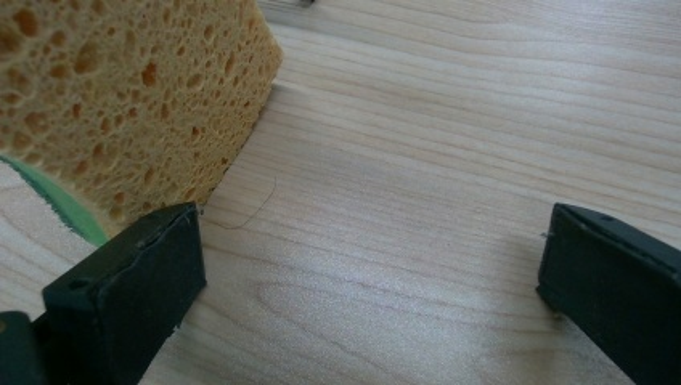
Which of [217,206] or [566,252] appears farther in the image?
[217,206]

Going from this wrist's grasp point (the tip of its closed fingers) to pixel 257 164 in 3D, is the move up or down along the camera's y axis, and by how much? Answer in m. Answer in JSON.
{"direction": "up", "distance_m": 0.018}

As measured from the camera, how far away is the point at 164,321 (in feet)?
0.23

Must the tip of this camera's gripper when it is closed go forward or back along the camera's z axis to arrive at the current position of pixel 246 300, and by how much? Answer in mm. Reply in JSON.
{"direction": "back", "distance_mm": 19}

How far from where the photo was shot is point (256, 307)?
0.09 metres

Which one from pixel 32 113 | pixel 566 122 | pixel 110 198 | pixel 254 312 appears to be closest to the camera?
pixel 32 113

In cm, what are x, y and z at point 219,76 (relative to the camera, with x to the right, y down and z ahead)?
(-2.9, -2.8, 8.4)

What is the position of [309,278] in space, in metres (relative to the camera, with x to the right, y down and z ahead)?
(-0.008, 0.023, 0.096)

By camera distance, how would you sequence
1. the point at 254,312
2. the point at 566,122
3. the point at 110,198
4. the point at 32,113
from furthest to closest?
the point at 566,122 > the point at 254,312 > the point at 110,198 > the point at 32,113

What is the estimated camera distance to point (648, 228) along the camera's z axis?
4.02 inches

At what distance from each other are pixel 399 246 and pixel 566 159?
2.50 inches

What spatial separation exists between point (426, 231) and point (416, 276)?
0.01m

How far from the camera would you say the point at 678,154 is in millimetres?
113

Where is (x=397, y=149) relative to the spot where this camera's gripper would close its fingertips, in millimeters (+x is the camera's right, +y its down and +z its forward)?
(10, -23, 2)

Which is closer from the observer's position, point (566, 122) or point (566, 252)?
point (566, 252)

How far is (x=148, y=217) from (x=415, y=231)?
0.07m

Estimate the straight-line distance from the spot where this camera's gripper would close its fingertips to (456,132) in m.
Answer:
0.04

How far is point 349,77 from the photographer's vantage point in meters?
0.13

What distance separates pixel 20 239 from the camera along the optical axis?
10.2cm

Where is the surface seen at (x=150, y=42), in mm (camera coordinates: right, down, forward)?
(-35, -28, 63)

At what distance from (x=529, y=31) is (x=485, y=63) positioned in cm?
2.8

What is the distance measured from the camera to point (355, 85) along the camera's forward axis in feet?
0.42

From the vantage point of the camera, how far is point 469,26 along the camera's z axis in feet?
0.46

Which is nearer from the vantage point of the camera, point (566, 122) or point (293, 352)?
point (293, 352)

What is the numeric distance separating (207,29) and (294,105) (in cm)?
4.9

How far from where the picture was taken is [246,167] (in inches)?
4.41
